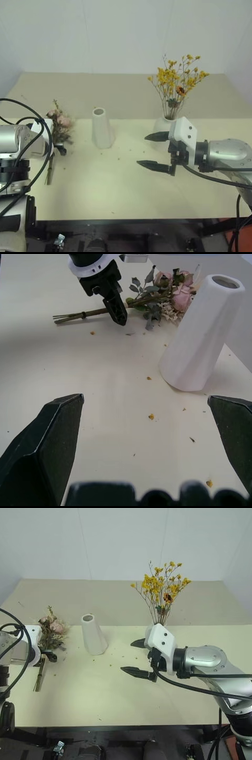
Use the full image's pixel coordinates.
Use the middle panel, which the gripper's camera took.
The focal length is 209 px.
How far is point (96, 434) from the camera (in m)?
0.242
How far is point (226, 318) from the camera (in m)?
0.229
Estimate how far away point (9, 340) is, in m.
0.320
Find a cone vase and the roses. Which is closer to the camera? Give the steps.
Cone vase: at (200, 338), depth ≈ 24.6 cm
Roses: at (168, 291), depth ≈ 41.1 cm
Comparison: 24.6 < 41.1
Closer: cone vase
